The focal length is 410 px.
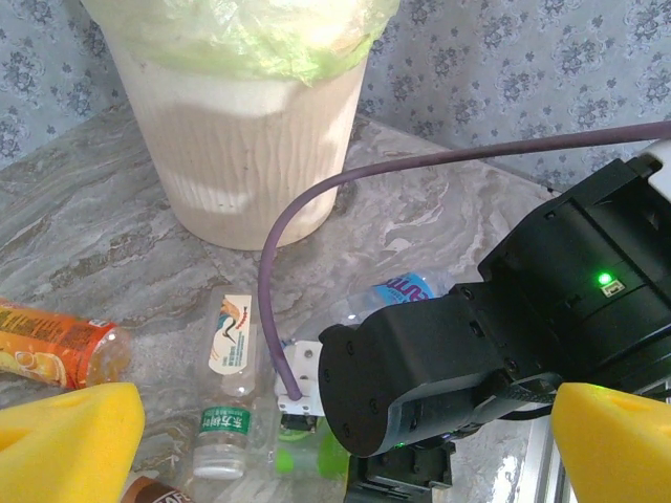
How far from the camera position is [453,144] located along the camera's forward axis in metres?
0.738

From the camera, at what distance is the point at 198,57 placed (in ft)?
0.922

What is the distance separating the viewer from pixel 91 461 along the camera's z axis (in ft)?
0.251

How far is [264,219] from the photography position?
44.8 centimetres

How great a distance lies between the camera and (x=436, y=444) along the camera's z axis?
0.261 meters

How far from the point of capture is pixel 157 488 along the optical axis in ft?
0.967

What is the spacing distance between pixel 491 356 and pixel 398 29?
0.620 metres

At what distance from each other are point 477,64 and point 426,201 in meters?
0.241

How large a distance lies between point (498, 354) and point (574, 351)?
0.031 m

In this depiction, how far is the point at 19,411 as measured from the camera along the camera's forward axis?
2.95 inches

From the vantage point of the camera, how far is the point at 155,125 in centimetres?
36.8

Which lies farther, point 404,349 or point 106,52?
point 106,52

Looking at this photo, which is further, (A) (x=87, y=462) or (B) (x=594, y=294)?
(B) (x=594, y=294)

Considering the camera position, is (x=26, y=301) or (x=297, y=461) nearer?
(x=297, y=461)

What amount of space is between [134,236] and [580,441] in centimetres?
50.3

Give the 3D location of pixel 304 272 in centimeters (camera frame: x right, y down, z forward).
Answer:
(-4.2, 2.4, 48.3)

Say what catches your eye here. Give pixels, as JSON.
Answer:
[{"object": "purple cable", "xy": [315, 190]}]

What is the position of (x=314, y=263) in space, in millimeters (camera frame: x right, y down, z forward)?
(-32, 14, 492)
